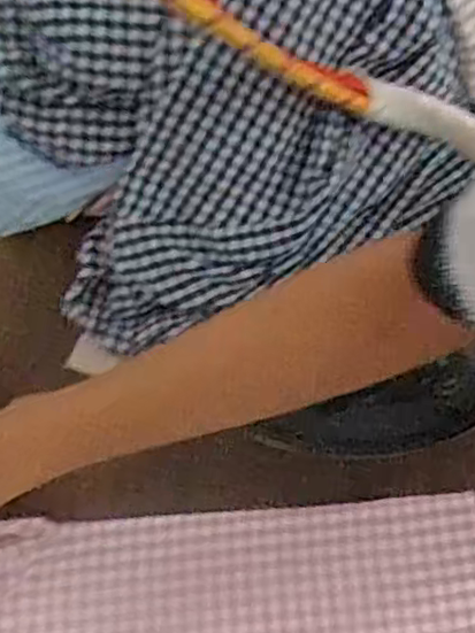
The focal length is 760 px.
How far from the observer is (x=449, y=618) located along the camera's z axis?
0.555m

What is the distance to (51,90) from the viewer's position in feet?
1.826

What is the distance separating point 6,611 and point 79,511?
0.269 feet

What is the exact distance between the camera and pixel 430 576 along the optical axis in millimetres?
568

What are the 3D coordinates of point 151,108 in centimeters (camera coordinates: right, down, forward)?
(-6.3, -15.3, 55.9)

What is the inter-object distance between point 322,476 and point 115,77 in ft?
1.133

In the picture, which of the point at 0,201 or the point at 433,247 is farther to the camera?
the point at 0,201

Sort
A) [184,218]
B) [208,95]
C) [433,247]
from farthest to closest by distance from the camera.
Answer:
[184,218] → [208,95] → [433,247]

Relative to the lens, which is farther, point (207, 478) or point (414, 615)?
point (207, 478)

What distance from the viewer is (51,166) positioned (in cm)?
61.8

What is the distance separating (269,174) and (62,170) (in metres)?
0.166

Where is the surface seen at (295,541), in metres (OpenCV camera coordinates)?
(0.044, 0.170, 0.583)

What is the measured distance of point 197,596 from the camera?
57.2cm

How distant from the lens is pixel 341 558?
57.6 centimetres

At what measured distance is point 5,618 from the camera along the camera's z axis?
568 mm

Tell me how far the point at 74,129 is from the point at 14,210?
0.382 ft

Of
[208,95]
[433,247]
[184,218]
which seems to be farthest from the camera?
[184,218]

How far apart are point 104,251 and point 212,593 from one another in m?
0.272

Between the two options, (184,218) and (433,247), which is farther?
(184,218)

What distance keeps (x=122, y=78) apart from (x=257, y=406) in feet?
0.867

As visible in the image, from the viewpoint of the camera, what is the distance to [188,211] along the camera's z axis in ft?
1.990

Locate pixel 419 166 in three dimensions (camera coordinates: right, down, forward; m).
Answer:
(0.164, -0.136, 0.669)

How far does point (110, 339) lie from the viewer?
2.028 feet
